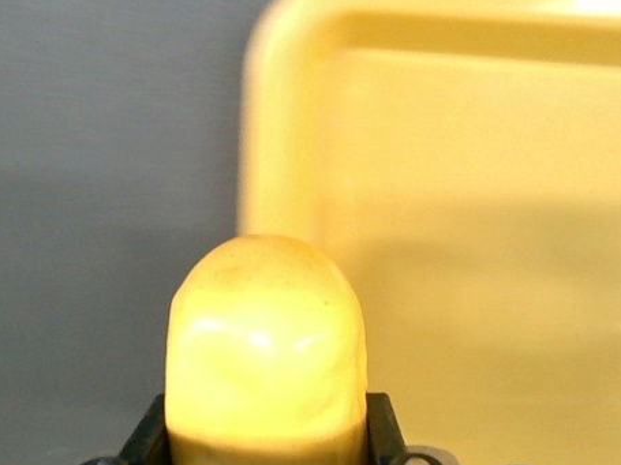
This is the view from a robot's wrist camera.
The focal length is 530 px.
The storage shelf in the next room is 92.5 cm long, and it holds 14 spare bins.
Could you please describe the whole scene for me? A smooth, yellow object with a rounded top stands out at the bottom of the picture, with black gripper parts on either side of it. Behind it is a yellow tray with a raised rim and rounded corner, and a plain grey surface fills the left side.
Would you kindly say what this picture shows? It shows a close-up of a rounded yellow object between black gripper parts, with a yellow tray on a grey surface behind it.
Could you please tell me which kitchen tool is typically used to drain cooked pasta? A colander.
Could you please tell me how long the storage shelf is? The storage shelf is 92.5 cm long.
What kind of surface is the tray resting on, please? It appears to be resting on a plain grey surface.
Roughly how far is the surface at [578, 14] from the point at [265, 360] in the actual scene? 16.7 cm
